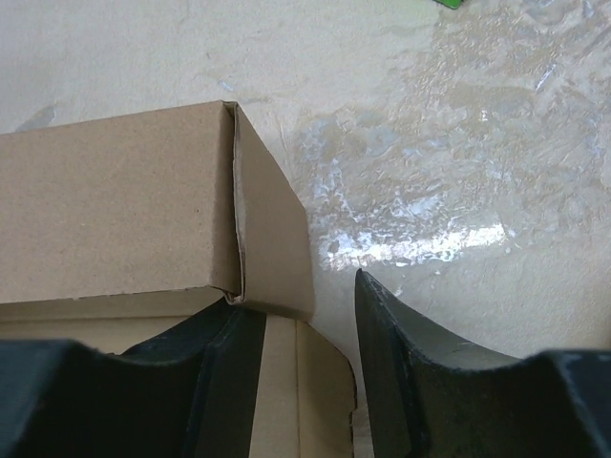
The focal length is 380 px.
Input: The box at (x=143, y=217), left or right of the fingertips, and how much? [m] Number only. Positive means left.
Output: 0.040
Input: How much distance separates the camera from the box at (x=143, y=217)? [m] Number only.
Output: 0.091
